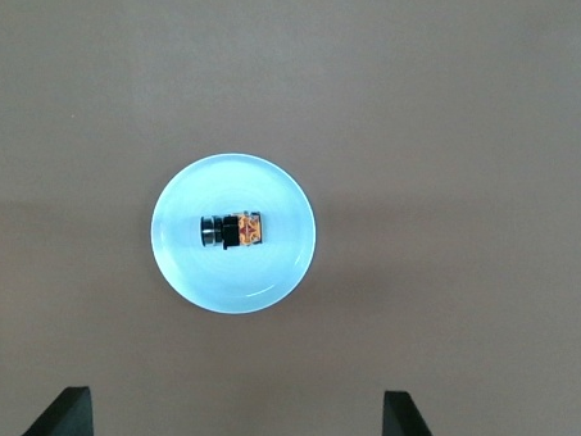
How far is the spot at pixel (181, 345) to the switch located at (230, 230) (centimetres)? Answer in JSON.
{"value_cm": 16.5}
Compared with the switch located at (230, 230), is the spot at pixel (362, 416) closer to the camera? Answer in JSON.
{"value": false}
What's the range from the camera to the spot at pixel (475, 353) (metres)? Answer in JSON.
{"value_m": 0.617}
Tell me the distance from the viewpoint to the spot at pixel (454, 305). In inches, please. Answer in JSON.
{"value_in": 23.8}
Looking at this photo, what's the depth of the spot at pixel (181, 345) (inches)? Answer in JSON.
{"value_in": 23.4}
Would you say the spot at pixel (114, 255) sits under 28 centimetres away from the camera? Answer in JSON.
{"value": false}
